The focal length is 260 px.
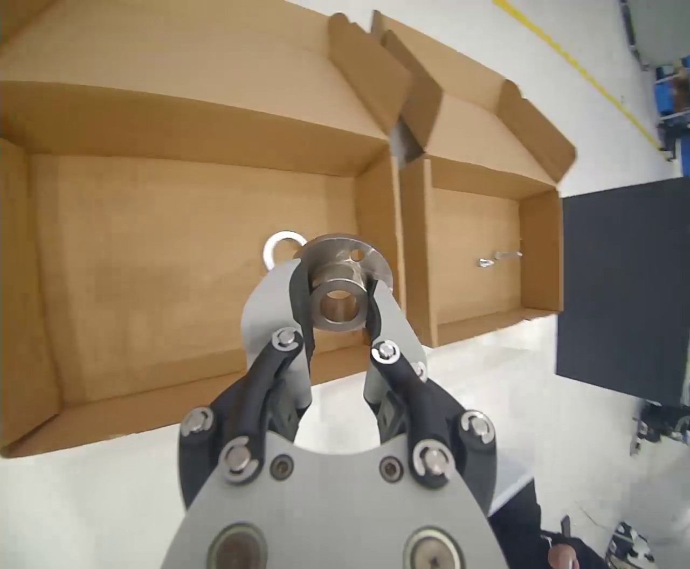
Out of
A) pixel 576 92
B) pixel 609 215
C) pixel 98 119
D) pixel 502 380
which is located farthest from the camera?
pixel 576 92

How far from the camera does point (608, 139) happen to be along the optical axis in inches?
102.21

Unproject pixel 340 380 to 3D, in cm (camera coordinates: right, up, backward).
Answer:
(0.5, -11.2, -31.1)

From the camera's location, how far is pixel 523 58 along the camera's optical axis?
1.746 meters

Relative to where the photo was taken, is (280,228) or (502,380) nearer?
(280,228)

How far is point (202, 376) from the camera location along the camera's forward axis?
9.43 inches

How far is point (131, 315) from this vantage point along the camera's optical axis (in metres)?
0.212

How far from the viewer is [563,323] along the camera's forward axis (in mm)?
1014

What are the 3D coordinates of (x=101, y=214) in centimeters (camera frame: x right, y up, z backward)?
(-19.3, 6.0, -20.0)

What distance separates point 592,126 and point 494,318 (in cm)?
350.9

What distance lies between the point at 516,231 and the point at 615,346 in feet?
2.806

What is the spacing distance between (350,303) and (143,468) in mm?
254

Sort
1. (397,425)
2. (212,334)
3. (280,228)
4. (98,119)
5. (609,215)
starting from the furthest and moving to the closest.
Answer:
1. (609,215)
2. (280,228)
3. (212,334)
4. (98,119)
5. (397,425)

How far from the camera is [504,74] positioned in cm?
164.4

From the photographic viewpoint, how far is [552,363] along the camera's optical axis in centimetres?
56.8

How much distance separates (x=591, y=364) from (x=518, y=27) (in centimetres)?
242.1

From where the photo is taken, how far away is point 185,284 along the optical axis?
230mm

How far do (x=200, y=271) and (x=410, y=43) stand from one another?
0.442 m

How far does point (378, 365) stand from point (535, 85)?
110.68 inches

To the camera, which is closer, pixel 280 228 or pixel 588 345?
pixel 280 228

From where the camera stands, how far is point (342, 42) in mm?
313

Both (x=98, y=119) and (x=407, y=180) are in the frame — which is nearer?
(x=98, y=119)

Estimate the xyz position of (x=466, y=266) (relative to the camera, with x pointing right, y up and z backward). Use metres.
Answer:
(0.206, 0.034, -0.406)
